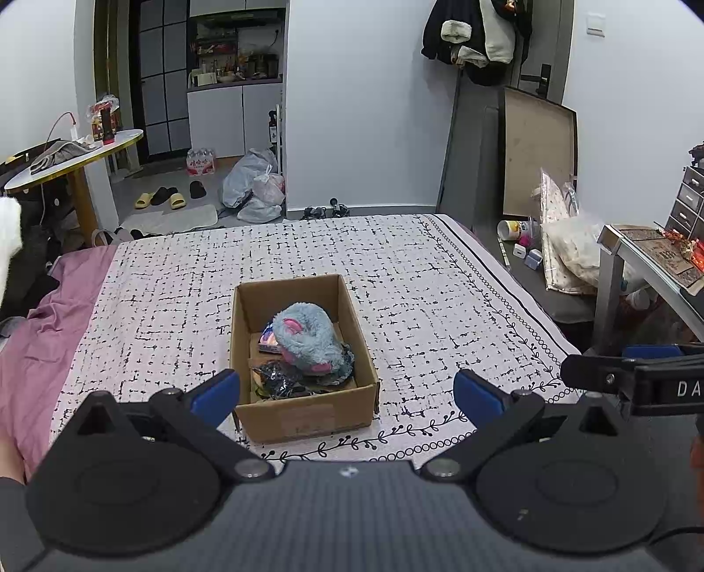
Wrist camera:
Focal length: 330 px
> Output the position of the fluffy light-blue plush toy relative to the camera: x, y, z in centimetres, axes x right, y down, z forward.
[-5.6, 4.8, 41.8]
